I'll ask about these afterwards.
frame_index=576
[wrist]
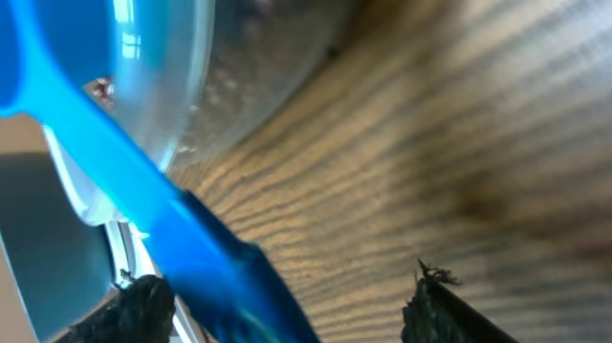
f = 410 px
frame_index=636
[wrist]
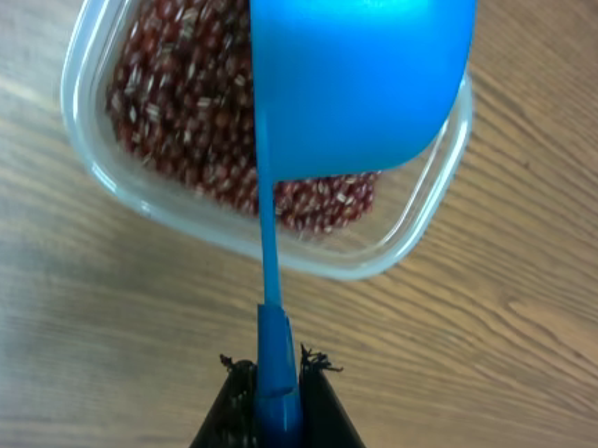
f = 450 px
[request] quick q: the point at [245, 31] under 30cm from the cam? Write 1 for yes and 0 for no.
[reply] 1
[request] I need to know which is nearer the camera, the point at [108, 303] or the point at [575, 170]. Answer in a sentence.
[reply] Pretty sure it's the point at [108, 303].
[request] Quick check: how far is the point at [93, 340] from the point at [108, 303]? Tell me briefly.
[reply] Approximately 2.3cm.
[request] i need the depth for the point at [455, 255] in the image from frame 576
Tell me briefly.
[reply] Looks like 11.9cm.
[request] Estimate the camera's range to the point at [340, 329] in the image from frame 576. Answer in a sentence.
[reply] It's 17.4cm away.
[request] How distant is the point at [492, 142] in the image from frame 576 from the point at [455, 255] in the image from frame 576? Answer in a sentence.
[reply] The distance is about 3.6cm.
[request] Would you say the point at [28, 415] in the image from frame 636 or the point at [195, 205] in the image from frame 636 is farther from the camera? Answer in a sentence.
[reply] It's the point at [28, 415] in the image from frame 636.
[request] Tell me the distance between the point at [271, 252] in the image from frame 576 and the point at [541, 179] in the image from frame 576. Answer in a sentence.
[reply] The distance is about 13.2cm.
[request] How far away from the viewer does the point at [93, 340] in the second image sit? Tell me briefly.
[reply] Roughly 24.4cm from the viewpoint.
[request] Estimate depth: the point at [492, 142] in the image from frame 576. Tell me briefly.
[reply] Close to 10.1cm.
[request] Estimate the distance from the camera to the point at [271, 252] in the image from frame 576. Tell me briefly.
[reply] About 20.0cm.
